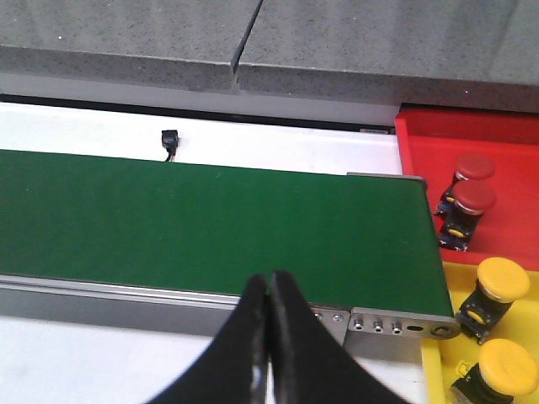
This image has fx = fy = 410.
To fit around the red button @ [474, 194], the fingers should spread 4 centimetres.
